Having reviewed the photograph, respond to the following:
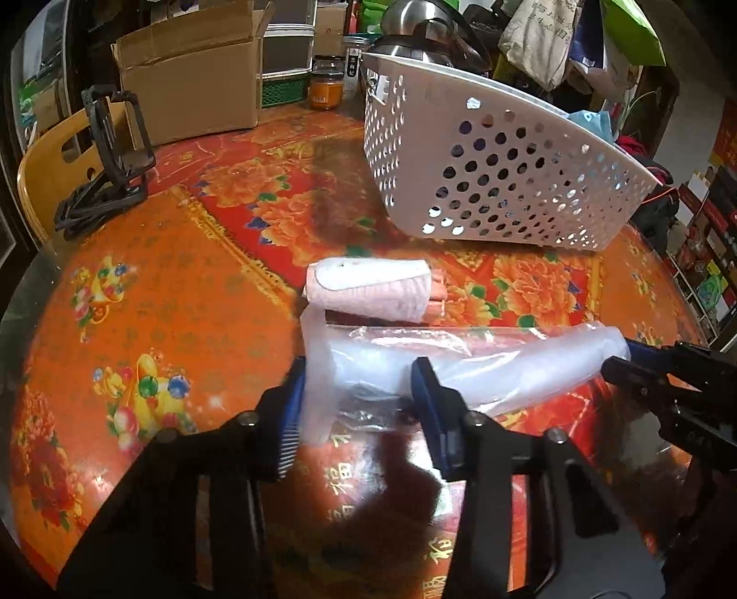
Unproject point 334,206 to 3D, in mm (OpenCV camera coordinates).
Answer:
(-22, -72, 230)

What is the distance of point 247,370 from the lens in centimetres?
13.2

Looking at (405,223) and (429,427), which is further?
(405,223)

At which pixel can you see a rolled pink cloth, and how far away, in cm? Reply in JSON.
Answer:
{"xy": [373, 287], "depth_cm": 14.1}

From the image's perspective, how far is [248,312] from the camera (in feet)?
0.509

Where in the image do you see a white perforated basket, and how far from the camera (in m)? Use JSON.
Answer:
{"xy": [484, 156], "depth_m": 0.140}

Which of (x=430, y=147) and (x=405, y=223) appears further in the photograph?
(x=405, y=223)

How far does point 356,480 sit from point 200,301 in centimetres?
13.3

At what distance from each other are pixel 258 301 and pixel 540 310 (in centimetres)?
19.6

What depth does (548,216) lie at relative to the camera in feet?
0.598

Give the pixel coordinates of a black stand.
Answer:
[110,161]

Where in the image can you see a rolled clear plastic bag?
(484, 363)

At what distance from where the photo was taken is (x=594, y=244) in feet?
0.725

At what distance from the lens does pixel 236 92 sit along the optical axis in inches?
11.42

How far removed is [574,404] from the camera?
13.3 centimetres

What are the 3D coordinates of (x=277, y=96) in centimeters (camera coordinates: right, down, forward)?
(-15.8, -37.0, 42.8)

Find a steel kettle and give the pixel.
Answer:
[414,27]

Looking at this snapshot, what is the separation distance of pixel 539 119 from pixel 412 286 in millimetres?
122

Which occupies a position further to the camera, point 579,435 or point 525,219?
point 525,219

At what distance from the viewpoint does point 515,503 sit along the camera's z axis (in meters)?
0.097

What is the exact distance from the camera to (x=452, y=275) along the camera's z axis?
0.631 ft

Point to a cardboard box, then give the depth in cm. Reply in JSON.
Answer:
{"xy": [193, 87], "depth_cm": 26.0}

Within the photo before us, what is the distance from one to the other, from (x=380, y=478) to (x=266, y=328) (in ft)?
0.321
